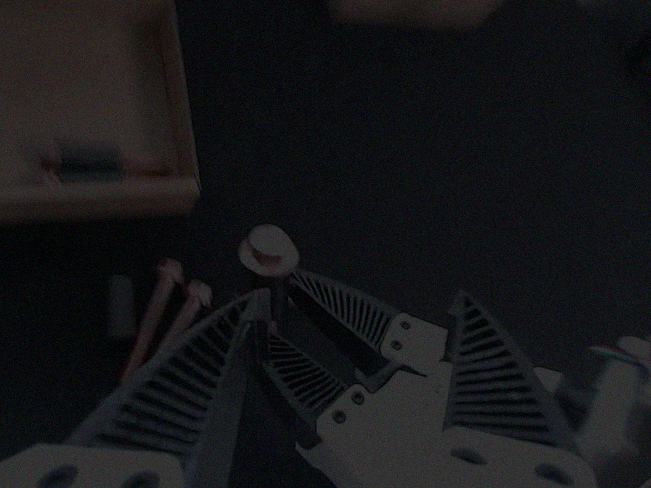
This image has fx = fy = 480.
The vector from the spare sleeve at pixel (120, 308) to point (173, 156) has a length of 11.8 cm.
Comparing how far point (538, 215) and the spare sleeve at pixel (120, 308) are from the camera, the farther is point (538, 215).
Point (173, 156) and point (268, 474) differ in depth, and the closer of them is point (268, 474).
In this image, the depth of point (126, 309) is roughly 29.3 cm.
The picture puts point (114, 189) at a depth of 29.4 cm.
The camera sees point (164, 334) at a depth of 29.8 cm.
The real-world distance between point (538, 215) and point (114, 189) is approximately 36.3 cm.
